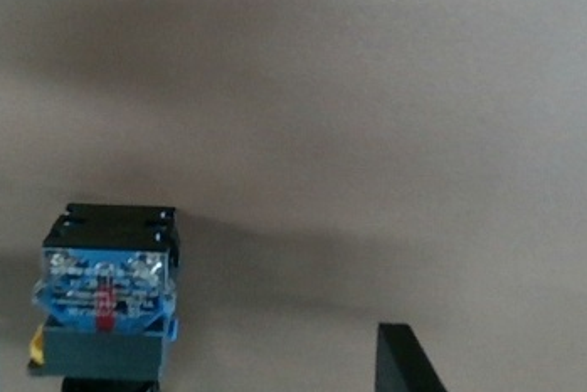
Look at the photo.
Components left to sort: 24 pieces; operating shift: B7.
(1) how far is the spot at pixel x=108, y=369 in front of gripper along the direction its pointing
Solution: roughly 0.5 cm
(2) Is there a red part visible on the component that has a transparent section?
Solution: Yes
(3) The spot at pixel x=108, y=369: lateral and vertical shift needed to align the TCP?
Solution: 2.2 cm to the left, 1.1 cm down
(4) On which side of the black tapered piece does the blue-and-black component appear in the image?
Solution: To its left
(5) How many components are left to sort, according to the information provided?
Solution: There are 24 pieces left to sort.
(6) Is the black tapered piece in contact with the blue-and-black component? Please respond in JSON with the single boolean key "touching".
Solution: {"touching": false}
